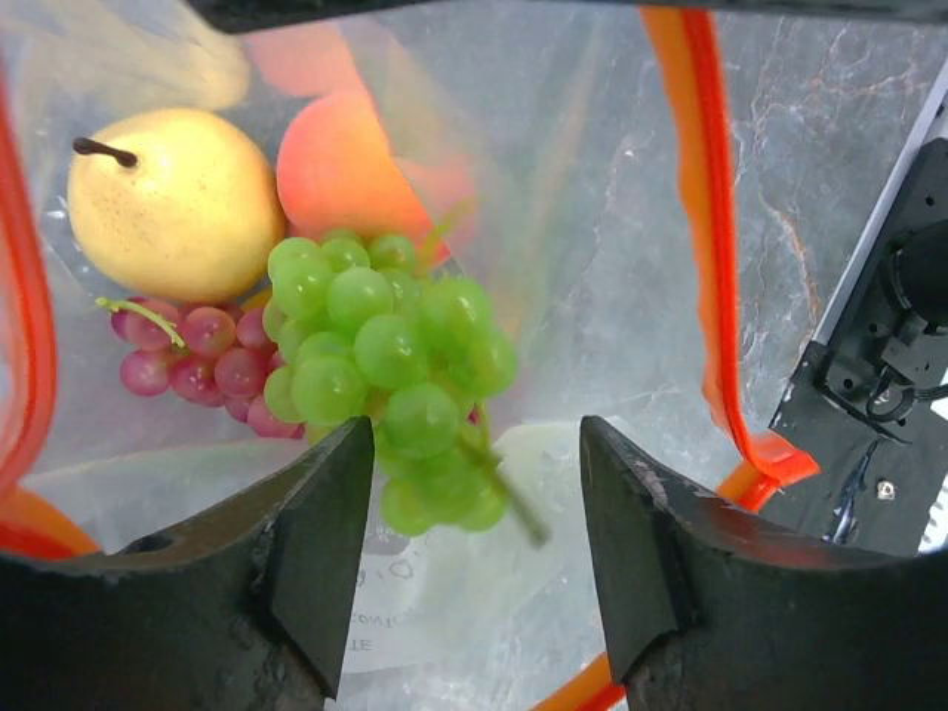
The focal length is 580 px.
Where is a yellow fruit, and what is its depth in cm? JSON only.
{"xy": [182, 225], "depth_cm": 22.3}
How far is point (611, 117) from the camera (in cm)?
34.2
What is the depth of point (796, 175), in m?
0.36
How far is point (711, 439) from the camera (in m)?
0.32
